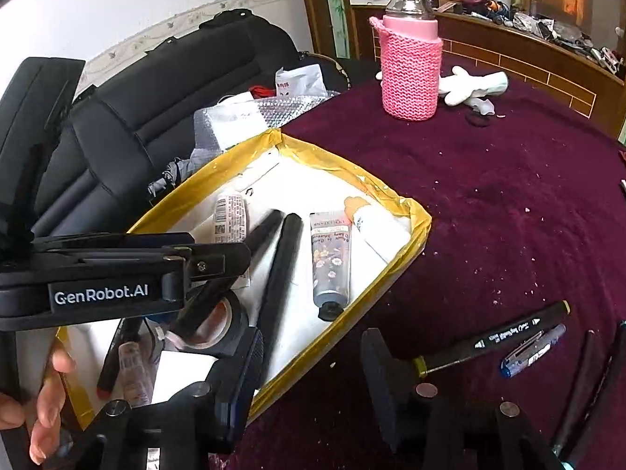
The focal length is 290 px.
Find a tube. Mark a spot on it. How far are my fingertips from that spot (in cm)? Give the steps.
Where the fingertips would meet: pixel (313, 345), depth ~ 12.9 cm
Tube: pixel (331, 228), depth ~ 23.2 cm
Forward = object depth - fingertip depth = 23.2 - 12.9 = 10.3 cm
Right of the fingertips ~ 1.5 cm
Down from the fingertips ~ -6.7 cm
Straight-line distance = sqrt(forward**2 + right**2 + down**2) = sqrt(10.3**2 + 1.5**2 + (-6.7)**2) = 12.4 cm
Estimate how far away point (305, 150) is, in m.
0.25
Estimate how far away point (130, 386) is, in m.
0.17
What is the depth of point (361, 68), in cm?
102.1
